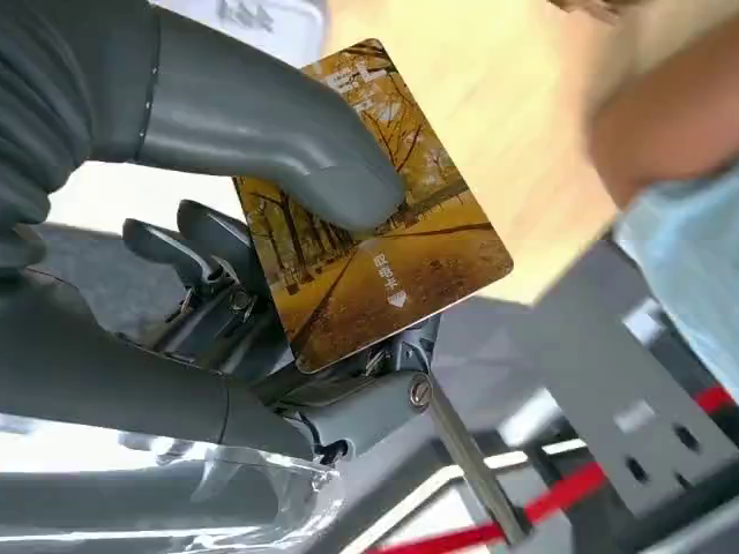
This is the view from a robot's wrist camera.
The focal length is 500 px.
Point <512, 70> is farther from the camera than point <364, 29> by 7.2 centimeters.
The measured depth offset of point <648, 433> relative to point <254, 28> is 64.3 centimeters.
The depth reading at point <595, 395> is 94.5 centimeters.
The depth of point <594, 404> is 94.1 centimeters.
